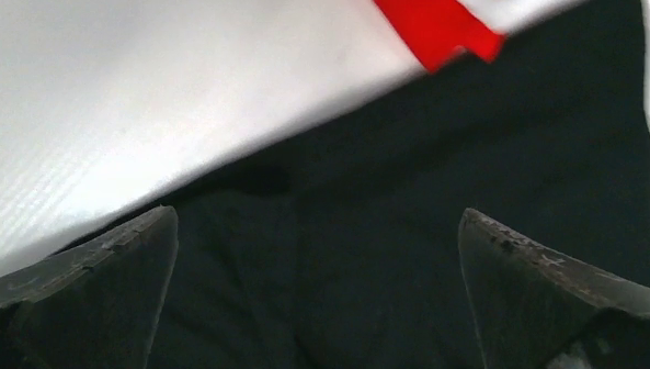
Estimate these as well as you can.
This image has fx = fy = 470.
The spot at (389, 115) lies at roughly 230 millimetres from the camera.
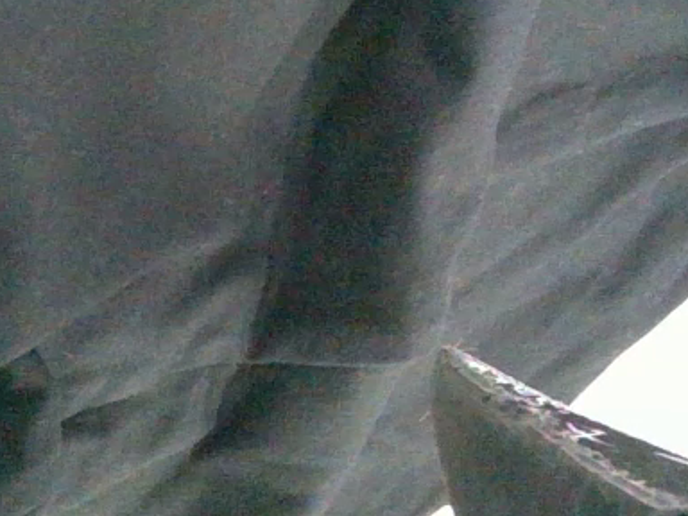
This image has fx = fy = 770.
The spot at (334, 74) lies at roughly 172 millimetres from the camera.
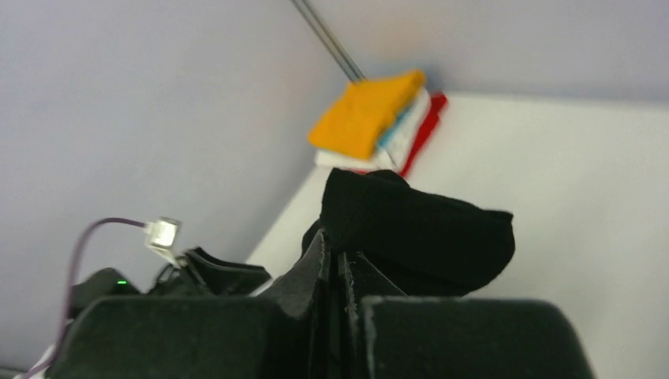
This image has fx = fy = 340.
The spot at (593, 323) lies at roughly 391 millimetres from the camera.
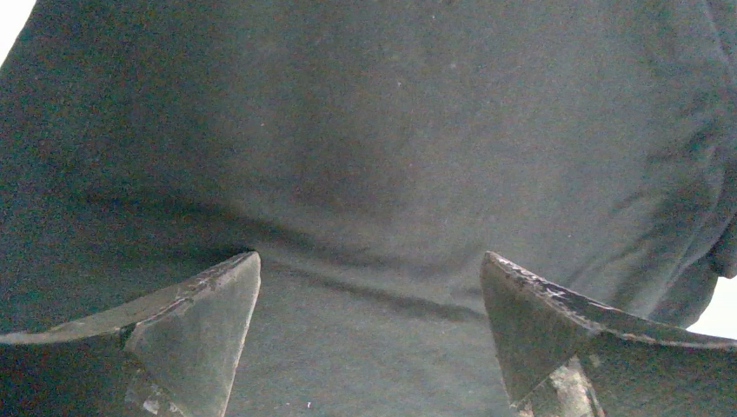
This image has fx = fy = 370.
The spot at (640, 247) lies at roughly 337 millimetres from the camera.
